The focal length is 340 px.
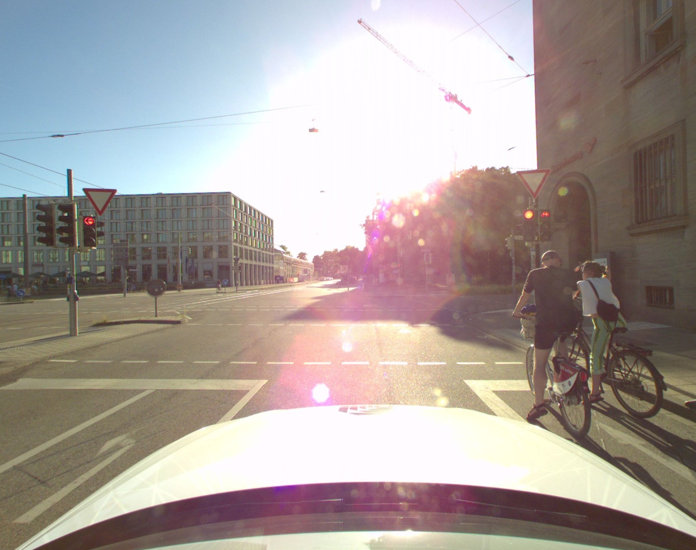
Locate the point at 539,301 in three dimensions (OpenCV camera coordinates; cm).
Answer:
(207, 29, 358)

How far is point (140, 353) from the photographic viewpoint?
288 inches

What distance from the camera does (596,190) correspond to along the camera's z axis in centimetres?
1055

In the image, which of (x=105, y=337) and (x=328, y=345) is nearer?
(x=328, y=345)

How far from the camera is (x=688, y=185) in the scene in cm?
745

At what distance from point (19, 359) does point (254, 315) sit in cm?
782

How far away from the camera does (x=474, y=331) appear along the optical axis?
31.7ft

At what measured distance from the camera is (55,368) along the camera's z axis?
6218 millimetres

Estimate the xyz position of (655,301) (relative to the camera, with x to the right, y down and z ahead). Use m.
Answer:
(8.05, 0.69, 8.54)

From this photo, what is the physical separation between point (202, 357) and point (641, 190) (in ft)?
38.3

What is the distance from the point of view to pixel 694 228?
24.1ft

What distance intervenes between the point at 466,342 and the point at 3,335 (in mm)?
13414

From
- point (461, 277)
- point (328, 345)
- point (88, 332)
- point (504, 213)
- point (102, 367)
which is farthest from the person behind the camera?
point (461, 277)

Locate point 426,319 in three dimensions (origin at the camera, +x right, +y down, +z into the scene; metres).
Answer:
(3.00, 1.65, 12.69)

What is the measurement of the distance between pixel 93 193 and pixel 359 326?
27.2 feet

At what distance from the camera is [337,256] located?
79.3 m

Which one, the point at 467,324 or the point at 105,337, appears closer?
the point at 105,337

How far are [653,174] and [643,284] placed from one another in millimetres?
2830

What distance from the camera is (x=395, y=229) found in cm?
4412

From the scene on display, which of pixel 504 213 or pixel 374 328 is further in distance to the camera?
pixel 504 213

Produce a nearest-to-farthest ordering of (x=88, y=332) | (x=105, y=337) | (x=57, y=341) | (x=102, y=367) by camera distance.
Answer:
1. (x=102, y=367)
2. (x=57, y=341)
3. (x=105, y=337)
4. (x=88, y=332)

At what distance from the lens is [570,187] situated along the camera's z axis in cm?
1252

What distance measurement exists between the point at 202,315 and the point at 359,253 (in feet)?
213
